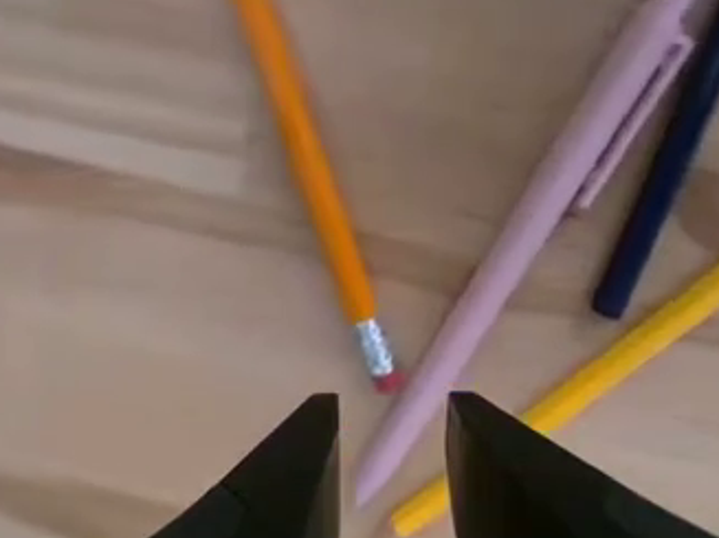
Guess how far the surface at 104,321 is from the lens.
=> The depth is 7.1 inches.
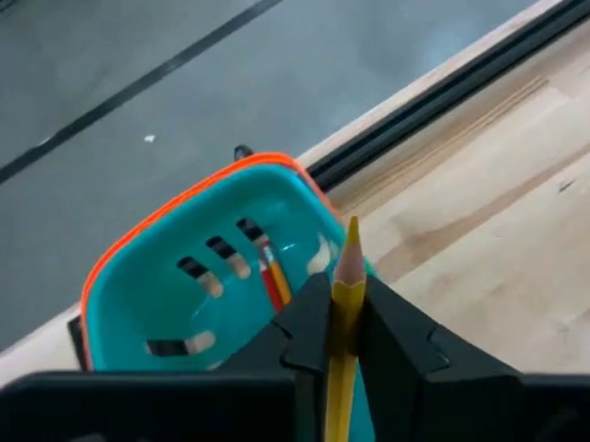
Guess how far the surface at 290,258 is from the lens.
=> The depth is 12.3 inches.
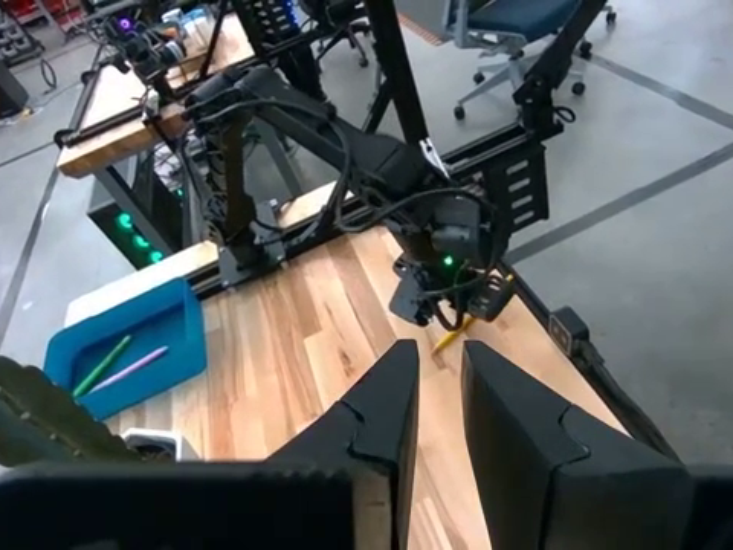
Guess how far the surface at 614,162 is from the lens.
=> The depth is 85.2 inches.
